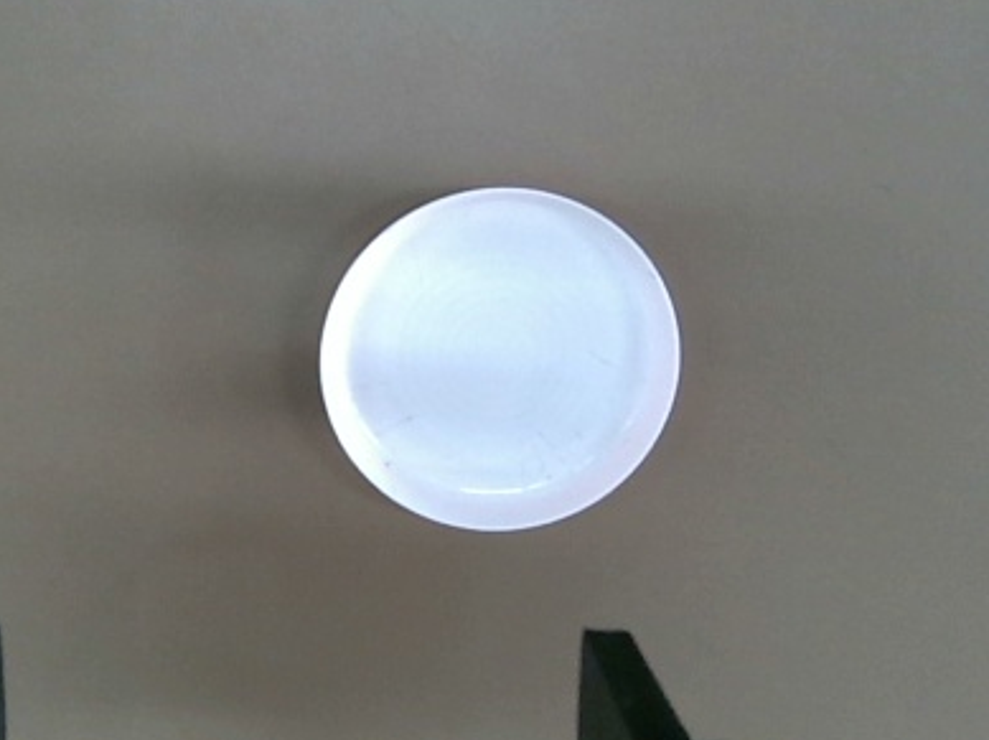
How far are the pincers' tips from the white plate at (502,334)?
1) 369 mm
2) 645 mm
Answer:
1
